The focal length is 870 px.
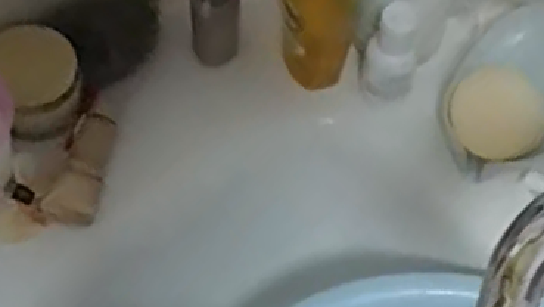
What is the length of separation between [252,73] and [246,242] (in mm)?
116

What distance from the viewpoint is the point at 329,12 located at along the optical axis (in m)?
0.556

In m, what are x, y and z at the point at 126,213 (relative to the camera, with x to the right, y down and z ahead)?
(-0.093, 0.038, 0.552)

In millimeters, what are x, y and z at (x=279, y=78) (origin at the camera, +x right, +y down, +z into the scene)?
(5, -50, 596)

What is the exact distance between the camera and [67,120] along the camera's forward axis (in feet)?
1.817

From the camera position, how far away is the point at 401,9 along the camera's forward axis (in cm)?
52.9

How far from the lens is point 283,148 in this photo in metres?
0.595

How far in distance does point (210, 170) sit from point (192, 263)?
0.063 meters

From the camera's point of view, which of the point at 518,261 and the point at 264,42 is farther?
the point at 264,42

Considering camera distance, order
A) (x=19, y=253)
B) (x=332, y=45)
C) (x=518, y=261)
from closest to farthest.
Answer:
(x=518, y=261)
(x=19, y=253)
(x=332, y=45)

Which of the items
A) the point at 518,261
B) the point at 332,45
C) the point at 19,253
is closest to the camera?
the point at 518,261

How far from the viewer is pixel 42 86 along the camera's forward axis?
53.3cm

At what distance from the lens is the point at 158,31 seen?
1.946ft

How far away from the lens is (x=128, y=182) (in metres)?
0.556

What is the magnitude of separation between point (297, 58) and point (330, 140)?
0.217ft

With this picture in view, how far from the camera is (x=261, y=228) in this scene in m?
0.600

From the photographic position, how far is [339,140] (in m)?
0.600

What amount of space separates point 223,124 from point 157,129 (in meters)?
0.045

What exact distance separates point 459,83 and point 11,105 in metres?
0.274

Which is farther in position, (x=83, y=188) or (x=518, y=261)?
(x=83, y=188)

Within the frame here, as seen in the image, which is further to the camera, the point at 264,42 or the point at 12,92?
the point at 264,42

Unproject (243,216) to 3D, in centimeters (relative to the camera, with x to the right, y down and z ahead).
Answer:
(-1.9, 4.3, 59.3)

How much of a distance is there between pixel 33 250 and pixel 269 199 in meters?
0.164
